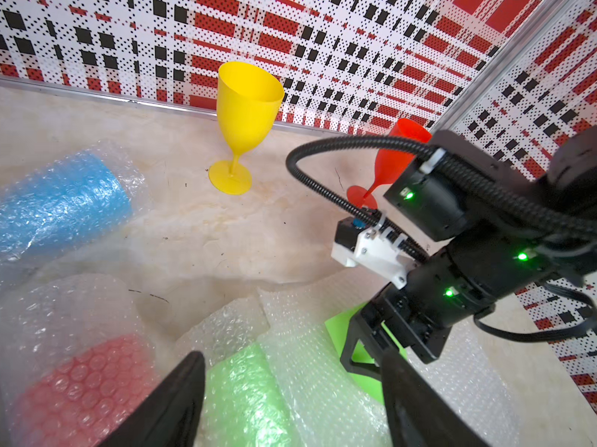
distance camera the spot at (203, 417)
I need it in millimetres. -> approx. 218mm
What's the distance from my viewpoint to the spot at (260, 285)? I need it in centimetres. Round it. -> approx. 36cm
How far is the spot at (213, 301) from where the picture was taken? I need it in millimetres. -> approx. 318mm
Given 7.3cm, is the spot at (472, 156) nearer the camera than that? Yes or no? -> no
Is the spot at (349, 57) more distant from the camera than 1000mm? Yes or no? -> no
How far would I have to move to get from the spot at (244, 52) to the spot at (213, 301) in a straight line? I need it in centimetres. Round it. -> approx. 44cm
